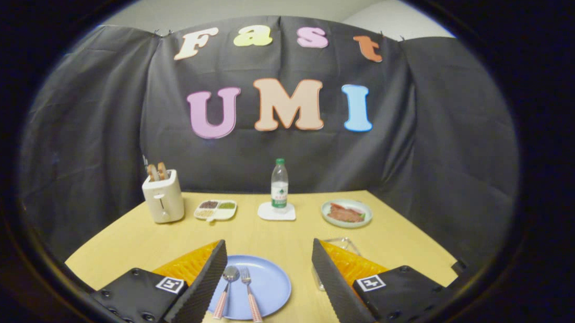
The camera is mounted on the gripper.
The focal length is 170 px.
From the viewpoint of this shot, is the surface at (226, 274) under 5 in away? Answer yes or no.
no
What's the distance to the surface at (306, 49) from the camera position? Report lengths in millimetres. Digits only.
738
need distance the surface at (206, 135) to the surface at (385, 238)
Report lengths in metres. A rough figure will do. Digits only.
0.92
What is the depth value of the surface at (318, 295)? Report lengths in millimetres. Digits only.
237
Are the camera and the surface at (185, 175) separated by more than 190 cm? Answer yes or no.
no
